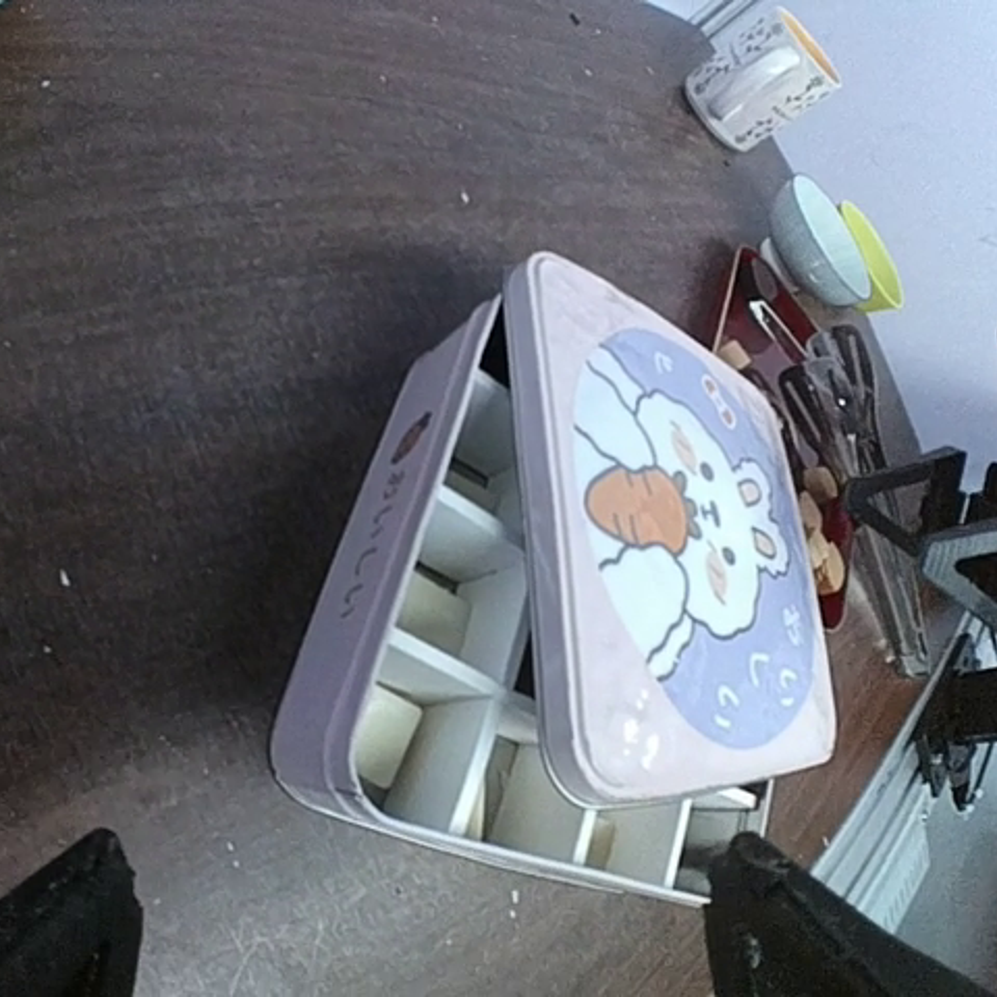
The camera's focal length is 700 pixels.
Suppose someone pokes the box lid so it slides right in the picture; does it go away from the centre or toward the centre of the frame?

away from the centre

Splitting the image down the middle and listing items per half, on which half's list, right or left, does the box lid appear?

right

